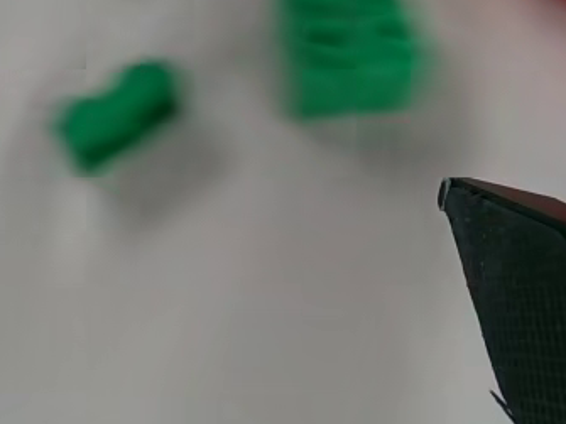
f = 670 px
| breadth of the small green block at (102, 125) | 1.5 centimetres. |
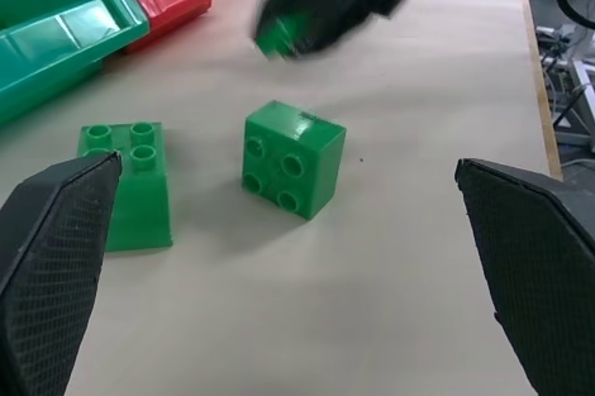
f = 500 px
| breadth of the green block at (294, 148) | 3.7 centimetres. |
